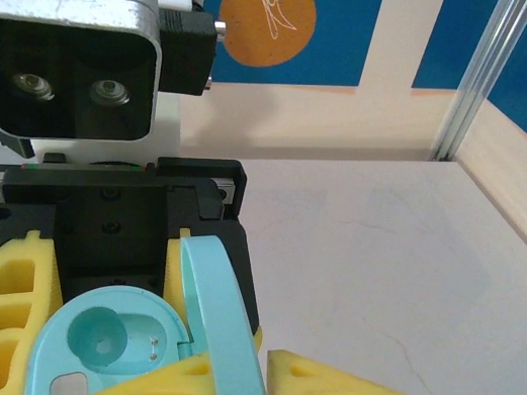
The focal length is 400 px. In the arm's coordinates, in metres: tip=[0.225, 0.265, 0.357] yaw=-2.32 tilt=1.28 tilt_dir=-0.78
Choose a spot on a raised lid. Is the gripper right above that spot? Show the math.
Raised lid: pixel (227, 327)
Spot straight below the gripper: (250, 368)
Gap right in the picture ≈ -0.007 m
Gap up in the picture ≈ -0.005 m, ignoring height (the point only appears above the landing spot because of the viewpoint)
Picture right, in the arm's axes = (cos(yaw), sin(yaw)) = (cos(-2.32), sin(-2.32)) = (-0.681, -0.732)
Picture up, in the arm's axes = (-sin(yaw), cos(yaw)) = (0.732, -0.681)
Move = gap right * picture right + gap up * picture up = -0.007 * (-0.681, -0.732) + (-0.005) * (0.732, -0.681) = (0.001, 0.009) m
Target = tip + move = (0.225, 0.265) + (0.001, 0.009) = (0.226, 0.274) m
Distance to move = sqrt(0.001^2 + 0.009^2) = 0.009 m
Lined up (within 0.02 m)? 0.009 < 0.02, so yes
